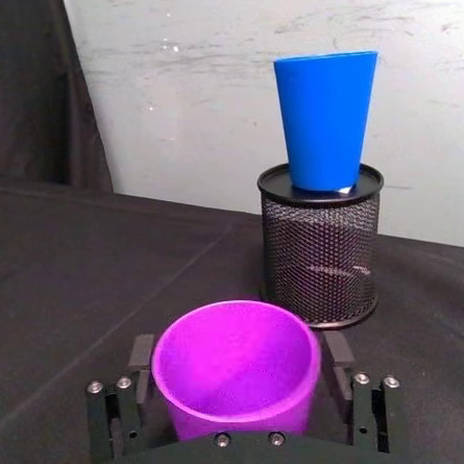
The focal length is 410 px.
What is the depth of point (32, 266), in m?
0.411
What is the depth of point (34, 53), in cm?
82.3
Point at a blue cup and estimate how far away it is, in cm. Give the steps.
Position in the image: (324, 120)
Edges: (325, 54), (334, 190)
Span in pixels = √((334 - 325)² + (190 - 54)²) = 136 px
Actual span ≈ 8.4 cm
Distance = focal length × actual span / span in pixels = 410 × 8.4 / 136 = 25.3 cm
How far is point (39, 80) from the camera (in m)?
0.838
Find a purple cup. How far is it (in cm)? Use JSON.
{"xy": [236, 364], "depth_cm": 16.7}
